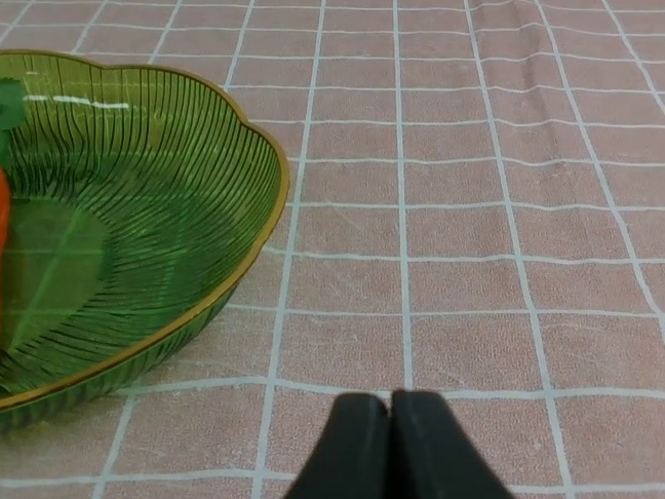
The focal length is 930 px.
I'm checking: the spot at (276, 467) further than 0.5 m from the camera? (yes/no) no
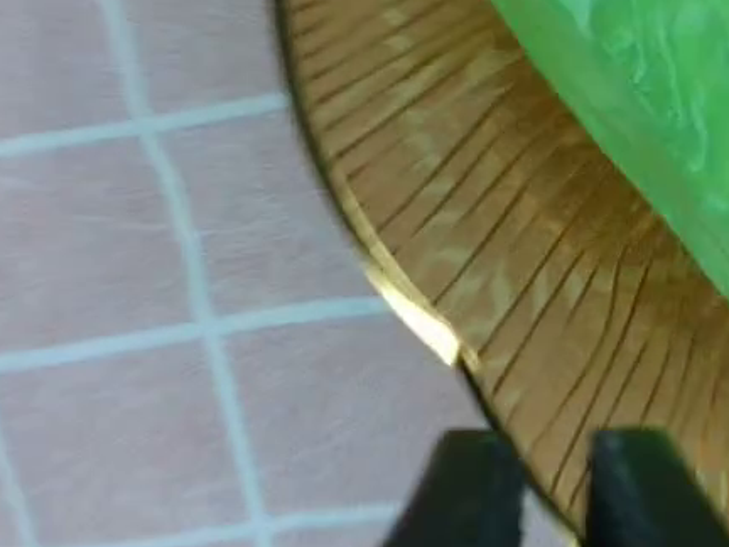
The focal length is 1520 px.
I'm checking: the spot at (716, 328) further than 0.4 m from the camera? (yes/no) no
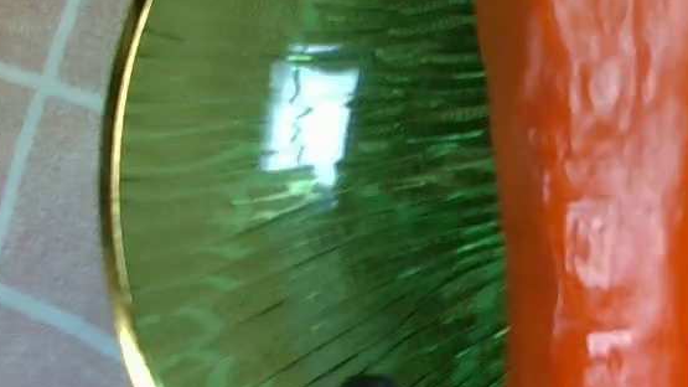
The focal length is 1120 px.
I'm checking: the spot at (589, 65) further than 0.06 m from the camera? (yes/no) yes
